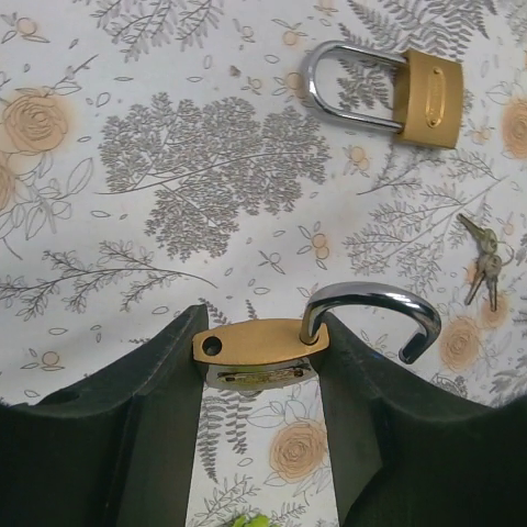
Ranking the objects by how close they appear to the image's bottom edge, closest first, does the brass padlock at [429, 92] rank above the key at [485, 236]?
No.
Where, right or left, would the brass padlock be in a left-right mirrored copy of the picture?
Left.
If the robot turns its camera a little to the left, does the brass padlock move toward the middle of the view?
No.
